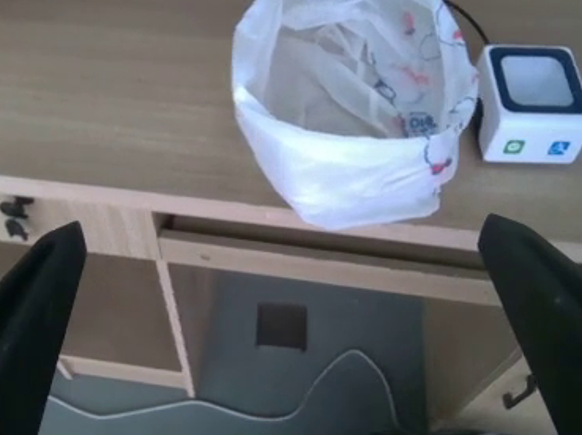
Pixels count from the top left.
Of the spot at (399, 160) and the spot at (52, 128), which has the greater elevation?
The spot at (399, 160)
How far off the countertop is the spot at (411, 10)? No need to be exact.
About 7 centimetres
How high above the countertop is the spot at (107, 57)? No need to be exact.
About 0 centimetres
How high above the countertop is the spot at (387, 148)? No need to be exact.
About 10 centimetres
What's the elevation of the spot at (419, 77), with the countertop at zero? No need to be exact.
About 2 centimetres
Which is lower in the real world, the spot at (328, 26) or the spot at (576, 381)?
The spot at (328, 26)
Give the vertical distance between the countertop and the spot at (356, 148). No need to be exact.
About 10 centimetres
